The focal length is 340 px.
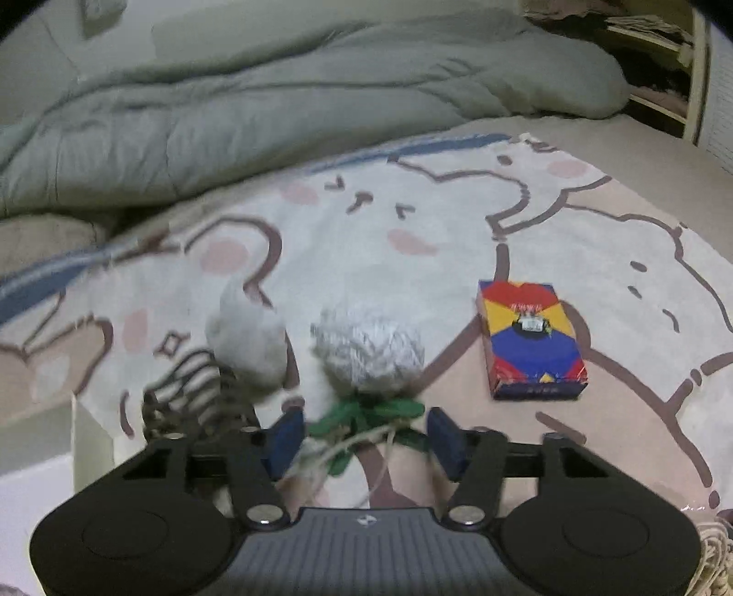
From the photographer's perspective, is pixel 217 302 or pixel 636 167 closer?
pixel 217 302

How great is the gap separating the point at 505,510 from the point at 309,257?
0.771 feet

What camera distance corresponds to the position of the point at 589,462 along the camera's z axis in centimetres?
7.3

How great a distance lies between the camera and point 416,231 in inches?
11.98

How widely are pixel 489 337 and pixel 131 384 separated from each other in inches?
10.25

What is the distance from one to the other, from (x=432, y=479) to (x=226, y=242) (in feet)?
0.876

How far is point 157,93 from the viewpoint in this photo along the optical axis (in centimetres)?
43.8

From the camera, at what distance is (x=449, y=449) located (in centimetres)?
10.5

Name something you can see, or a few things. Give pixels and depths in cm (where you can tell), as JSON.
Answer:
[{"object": "white wad", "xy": [248, 339], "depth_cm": 18.3}, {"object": "grey-green duvet", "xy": [275, 101], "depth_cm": 46.0}, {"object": "crumpled paper ball", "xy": [369, 355], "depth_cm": 15.9}, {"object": "wooden shelf", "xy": [660, 59]}, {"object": "cartoon-print blanket", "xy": [458, 229], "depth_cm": 30.4}]

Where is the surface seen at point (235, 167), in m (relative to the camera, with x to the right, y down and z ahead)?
(-0.201, -0.258, 0.455)

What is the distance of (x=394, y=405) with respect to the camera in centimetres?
17.1

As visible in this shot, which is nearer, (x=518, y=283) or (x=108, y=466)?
(x=108, y=466)

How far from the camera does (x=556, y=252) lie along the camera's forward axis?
27.4 centimetres

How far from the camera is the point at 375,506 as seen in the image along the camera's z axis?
0.494ft

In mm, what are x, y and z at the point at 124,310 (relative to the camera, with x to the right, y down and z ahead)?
(-228, -24, 266)

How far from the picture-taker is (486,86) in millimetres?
569

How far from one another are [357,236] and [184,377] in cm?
18.9

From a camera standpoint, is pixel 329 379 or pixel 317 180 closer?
pixel 329 379
